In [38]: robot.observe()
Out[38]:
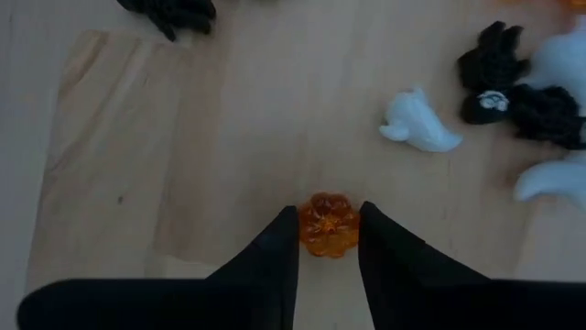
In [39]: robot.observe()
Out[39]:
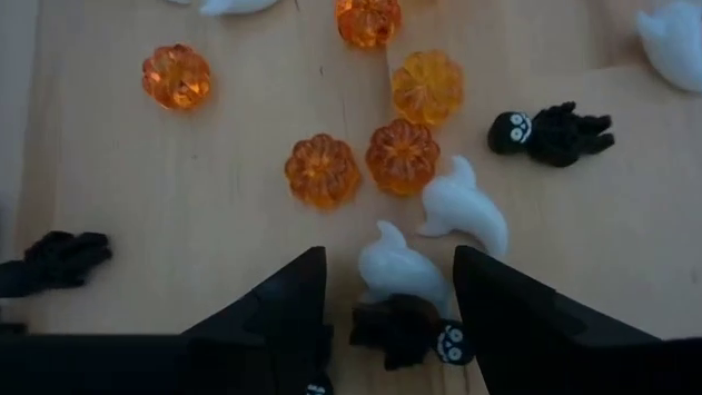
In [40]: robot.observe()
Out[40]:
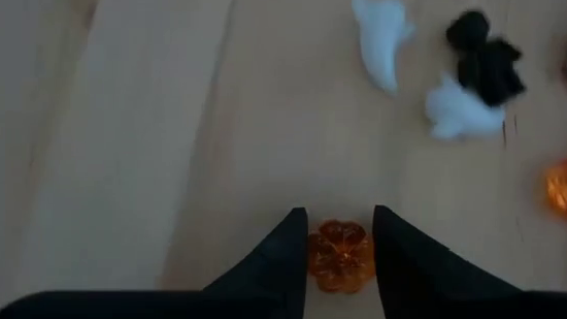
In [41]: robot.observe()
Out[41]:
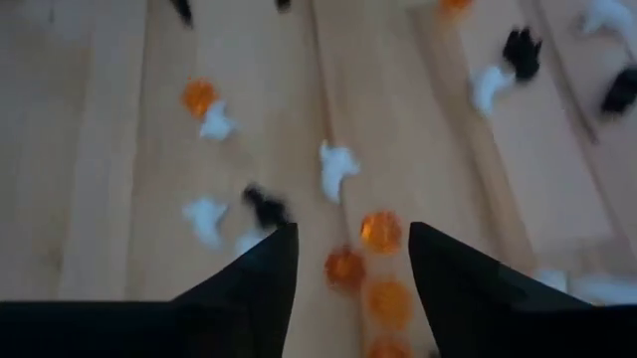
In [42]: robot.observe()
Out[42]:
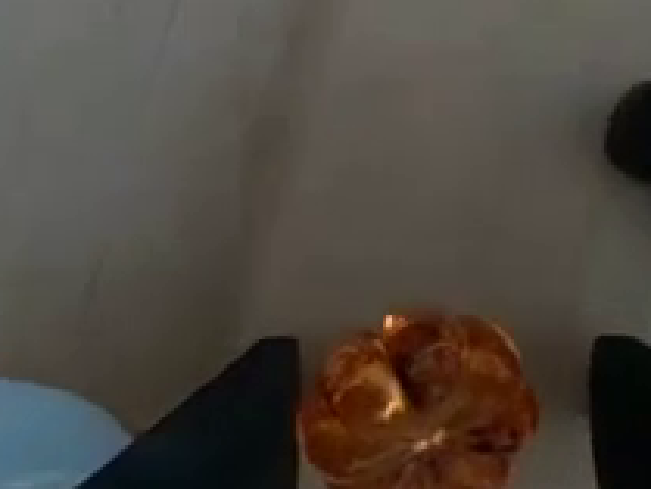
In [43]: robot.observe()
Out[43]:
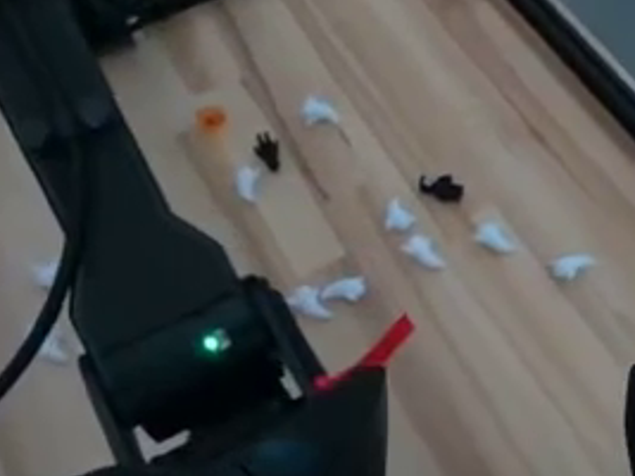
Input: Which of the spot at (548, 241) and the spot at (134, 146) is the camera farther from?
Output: The spot at (548, 241)
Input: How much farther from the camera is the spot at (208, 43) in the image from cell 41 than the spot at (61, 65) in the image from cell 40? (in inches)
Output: 5.1 inches
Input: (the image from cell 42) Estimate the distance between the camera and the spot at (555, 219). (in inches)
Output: About 4.1 inches
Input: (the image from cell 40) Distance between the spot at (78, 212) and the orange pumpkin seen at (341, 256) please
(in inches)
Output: About 3.2 inches
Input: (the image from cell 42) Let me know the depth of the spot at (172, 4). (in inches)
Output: About 3.9 inches
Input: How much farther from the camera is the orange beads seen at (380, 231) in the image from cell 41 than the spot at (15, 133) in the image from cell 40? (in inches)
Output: 2.4 inches
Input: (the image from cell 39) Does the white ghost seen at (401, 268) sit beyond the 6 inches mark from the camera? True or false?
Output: False
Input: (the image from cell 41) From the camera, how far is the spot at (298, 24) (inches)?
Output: About 9.4 inches
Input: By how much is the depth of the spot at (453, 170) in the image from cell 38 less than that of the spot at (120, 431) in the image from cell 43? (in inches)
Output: 7.8 inches
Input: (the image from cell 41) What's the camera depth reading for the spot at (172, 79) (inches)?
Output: About 9.4 inches
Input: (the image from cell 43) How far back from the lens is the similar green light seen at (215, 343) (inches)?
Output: About 12.0 inches
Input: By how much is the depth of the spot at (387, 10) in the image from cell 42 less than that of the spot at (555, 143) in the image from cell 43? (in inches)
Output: 20.5 inches
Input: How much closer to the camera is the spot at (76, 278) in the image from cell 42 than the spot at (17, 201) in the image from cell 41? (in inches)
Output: 4.8 inches
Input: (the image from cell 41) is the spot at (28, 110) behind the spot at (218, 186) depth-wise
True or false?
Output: True
